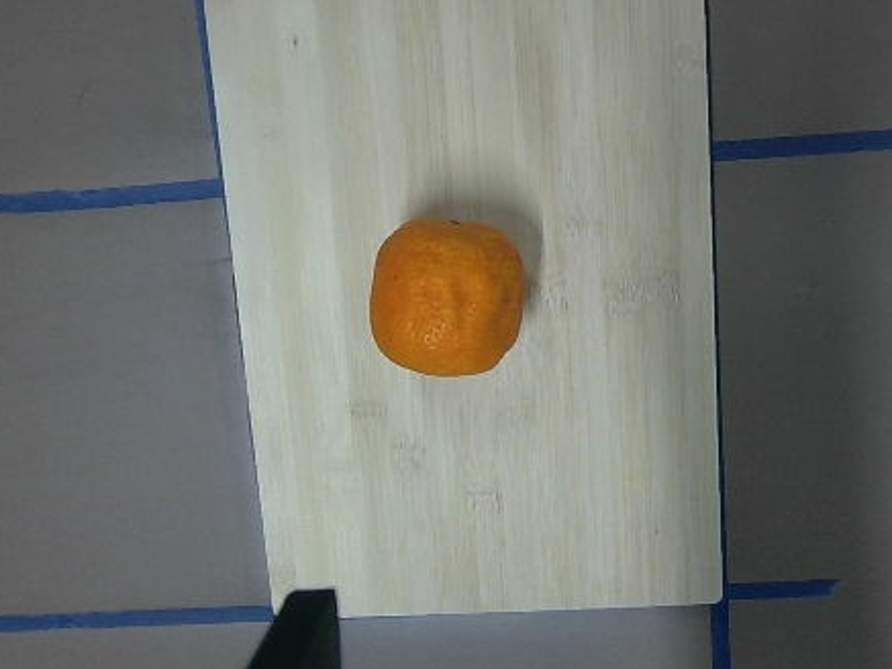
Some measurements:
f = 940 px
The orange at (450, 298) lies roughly 26.1 centimeters from the fingertips.
